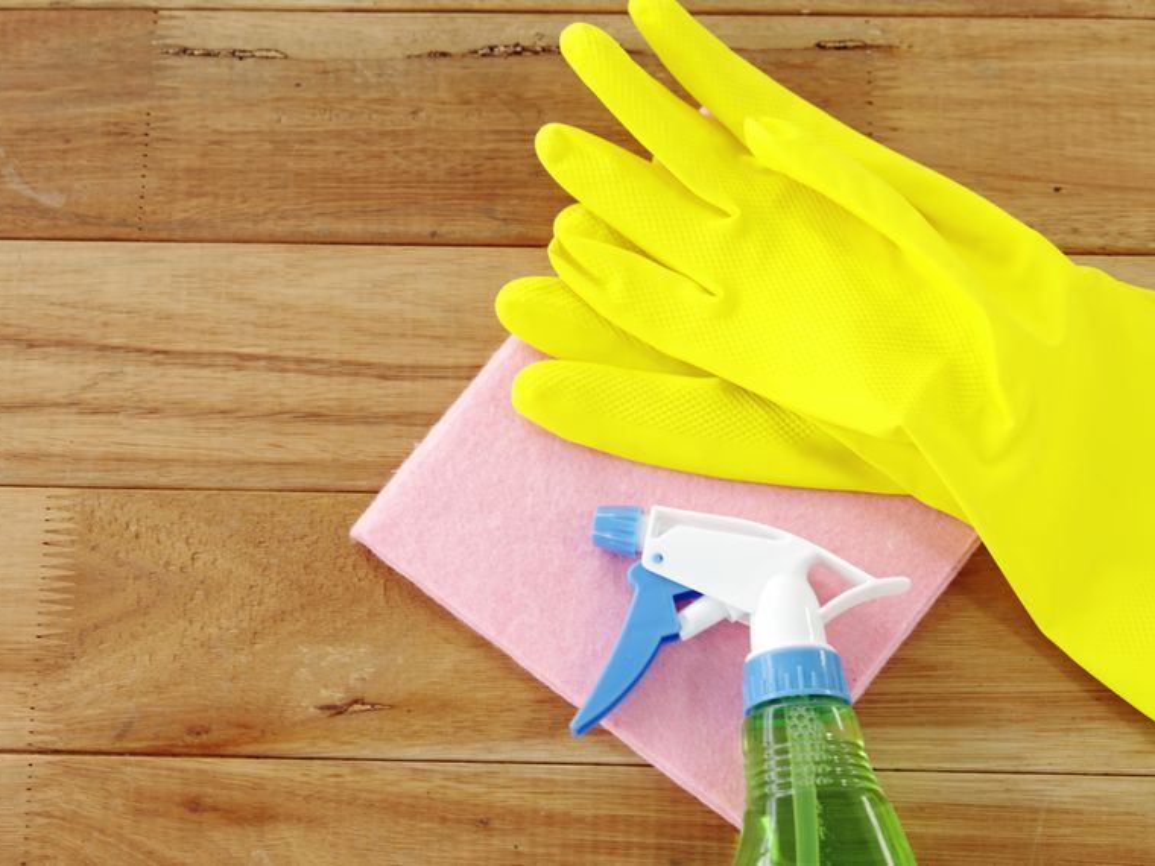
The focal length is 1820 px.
Tell me if the white spray trigger head would slide into a 59 mm opening without touching the sides. Yes or no?
=> Yes
Let me know the length of the bottle neck.
=> 32 mm
Whats the length of the pink cleaning cloth at column 575, row 591
=> 194 mm
what depth is the bottle neck at
=> 578 mm
What's the spatial distance between the pink cleaning cloth at column 575, row 591 and the bottle neck at column 794, row 675?
=> 97 mm
